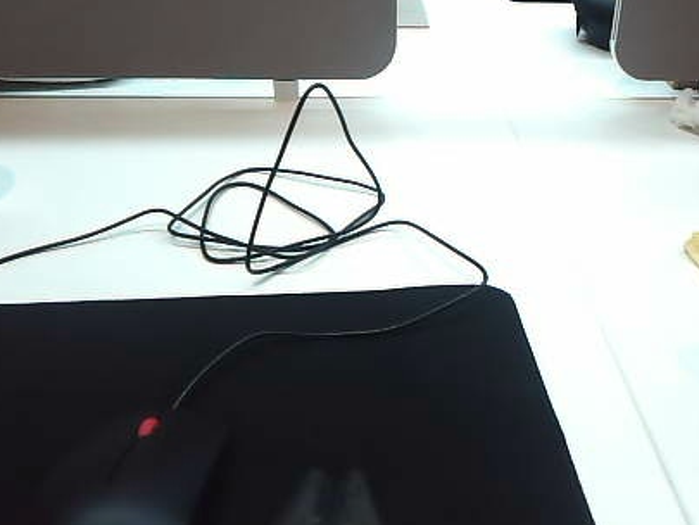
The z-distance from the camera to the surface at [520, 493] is 31 centimeters.
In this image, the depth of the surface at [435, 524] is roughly 30 centimeters.
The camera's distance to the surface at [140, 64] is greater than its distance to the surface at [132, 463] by 41 centimeters.
